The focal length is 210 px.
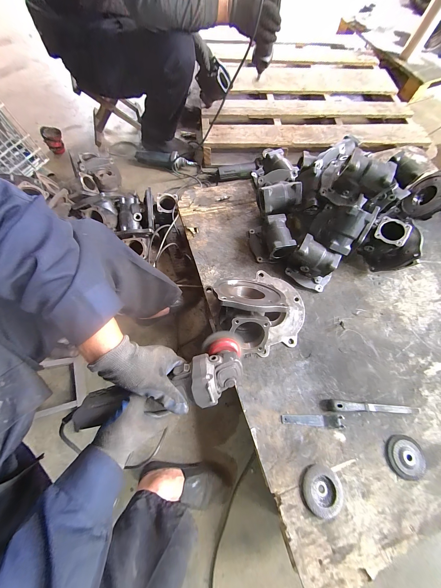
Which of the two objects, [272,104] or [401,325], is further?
[272,104]

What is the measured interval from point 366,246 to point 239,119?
0.929m

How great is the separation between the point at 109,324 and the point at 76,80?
3.800 ft

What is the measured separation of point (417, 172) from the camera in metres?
0.797

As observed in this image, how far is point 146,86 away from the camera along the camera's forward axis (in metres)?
0.755

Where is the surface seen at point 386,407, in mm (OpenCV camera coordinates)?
(467, 321, 590)

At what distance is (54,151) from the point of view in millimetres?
1024

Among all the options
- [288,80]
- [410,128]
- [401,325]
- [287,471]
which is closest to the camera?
[287,471]

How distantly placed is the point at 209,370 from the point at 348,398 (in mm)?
497

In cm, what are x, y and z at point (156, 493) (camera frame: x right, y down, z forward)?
(-15.4, 48.4, 50.8)

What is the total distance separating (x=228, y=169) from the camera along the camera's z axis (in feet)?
3.264

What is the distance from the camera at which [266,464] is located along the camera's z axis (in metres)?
0.515

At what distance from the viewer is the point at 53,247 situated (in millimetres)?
253

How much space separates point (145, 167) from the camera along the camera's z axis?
1.035 meters

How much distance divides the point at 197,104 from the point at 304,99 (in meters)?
0.604

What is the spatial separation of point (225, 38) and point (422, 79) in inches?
50.78

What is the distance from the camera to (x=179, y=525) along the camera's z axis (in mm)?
428

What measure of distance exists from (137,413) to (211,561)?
615mm

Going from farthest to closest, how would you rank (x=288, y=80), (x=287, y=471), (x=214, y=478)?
(x=288, y=80)
(x=214, y=478)
(x=287, y=471)

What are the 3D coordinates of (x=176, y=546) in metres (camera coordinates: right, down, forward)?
(-0.083, 0.480, 0.398)

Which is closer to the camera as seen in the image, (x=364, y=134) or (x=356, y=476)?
(x=356, y=476)

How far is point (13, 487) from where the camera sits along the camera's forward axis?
33.2 centimetres

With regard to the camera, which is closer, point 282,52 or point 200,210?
point 200,210
